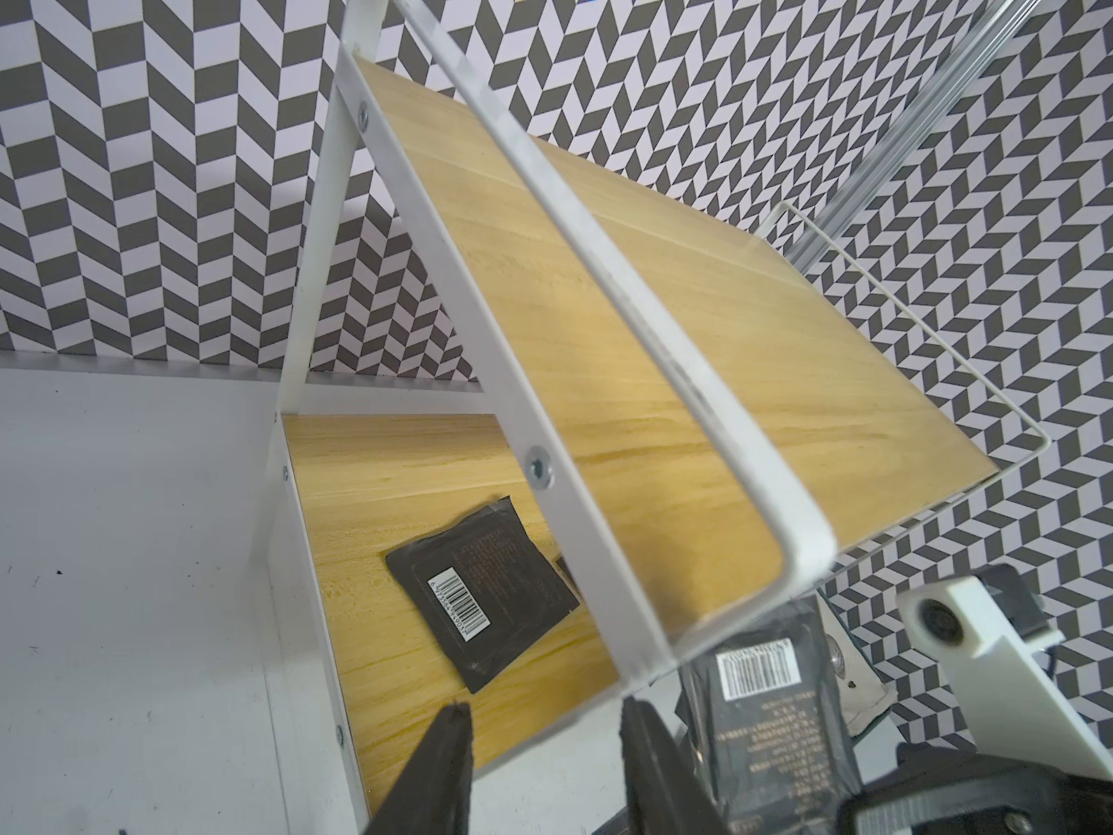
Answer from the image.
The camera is 16 in above the work surface.
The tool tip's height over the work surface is 12 in.
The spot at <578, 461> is 14 in above the work surface.
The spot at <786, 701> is 10 in above the work surface.
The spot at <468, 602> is 7 in above the work surface.
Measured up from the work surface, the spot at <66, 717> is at 0 in.
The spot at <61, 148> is 7 in above the work surface.
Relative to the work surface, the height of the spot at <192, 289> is 3 in.
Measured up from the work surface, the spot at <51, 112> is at 7 in.
